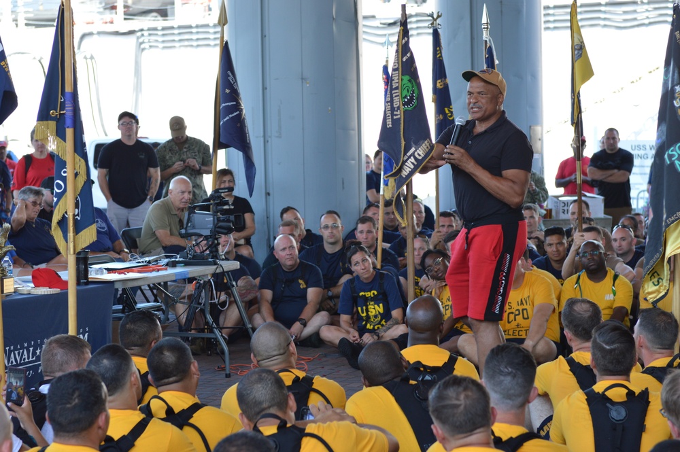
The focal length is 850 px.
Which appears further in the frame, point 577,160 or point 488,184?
point 577,160

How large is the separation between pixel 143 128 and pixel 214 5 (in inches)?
142

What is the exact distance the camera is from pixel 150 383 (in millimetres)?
4402

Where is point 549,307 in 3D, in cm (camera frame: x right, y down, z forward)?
(163, 64, 663)

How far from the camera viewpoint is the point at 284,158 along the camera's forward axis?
10.8 meters

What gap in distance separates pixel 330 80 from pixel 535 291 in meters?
5.06

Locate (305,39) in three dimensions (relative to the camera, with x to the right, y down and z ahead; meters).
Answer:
(-0.43, -2.35, 10.73)

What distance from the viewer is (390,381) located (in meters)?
4.03

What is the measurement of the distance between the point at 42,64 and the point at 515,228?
57.2 ft

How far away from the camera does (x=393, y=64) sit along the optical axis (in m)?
7.32

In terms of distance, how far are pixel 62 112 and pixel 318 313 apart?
3.80 m

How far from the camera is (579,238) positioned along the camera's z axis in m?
7.73

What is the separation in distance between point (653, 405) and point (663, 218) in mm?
1853

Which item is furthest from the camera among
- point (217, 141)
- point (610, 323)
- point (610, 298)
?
point (217, 141)

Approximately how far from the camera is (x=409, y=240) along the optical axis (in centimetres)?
638

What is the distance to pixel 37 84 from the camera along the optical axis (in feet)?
67.2

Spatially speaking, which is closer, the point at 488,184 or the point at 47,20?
the point at 488,184

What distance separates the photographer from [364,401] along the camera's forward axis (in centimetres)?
391

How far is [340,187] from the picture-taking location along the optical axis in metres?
11.0

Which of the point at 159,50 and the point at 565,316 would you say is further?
the point at 159,50

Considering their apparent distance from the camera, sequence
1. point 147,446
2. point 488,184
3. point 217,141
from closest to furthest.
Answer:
1. point 147,446
2. point 488,184
3. point 217,141

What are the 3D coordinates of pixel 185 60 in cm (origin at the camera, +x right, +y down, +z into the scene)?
(-373, -400, 2058)

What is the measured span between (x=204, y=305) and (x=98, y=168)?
3.52 meters
